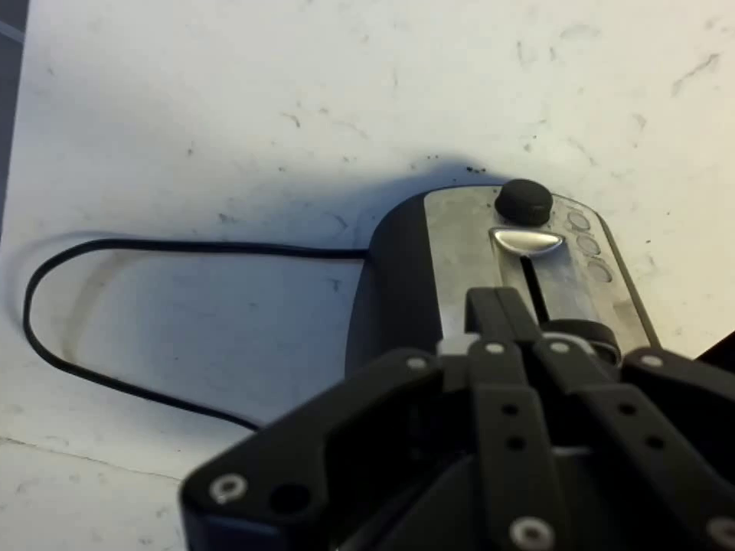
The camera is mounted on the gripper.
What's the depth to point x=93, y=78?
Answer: That's 0.291 meters.
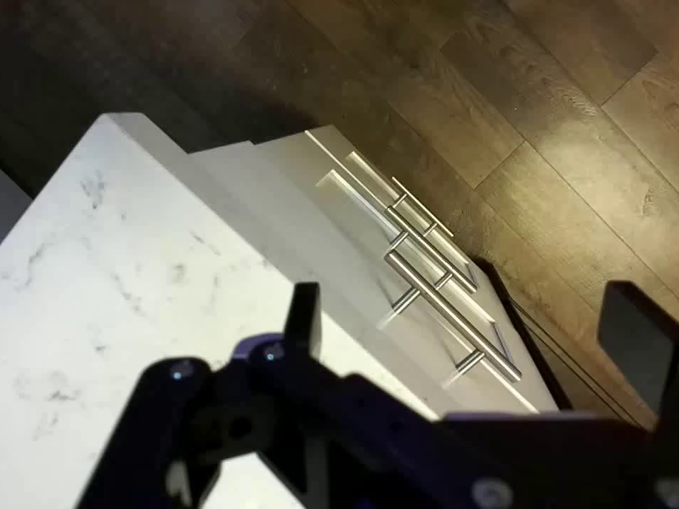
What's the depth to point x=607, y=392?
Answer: That's 1.241 meters.
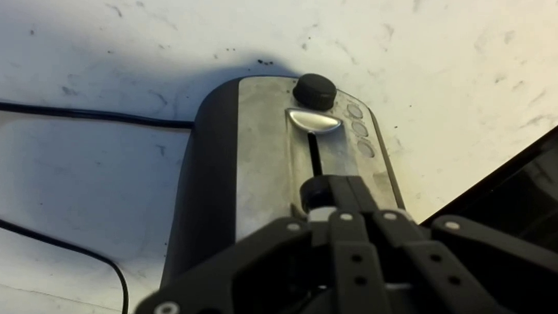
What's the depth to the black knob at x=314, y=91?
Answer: That's 0.246 meters.
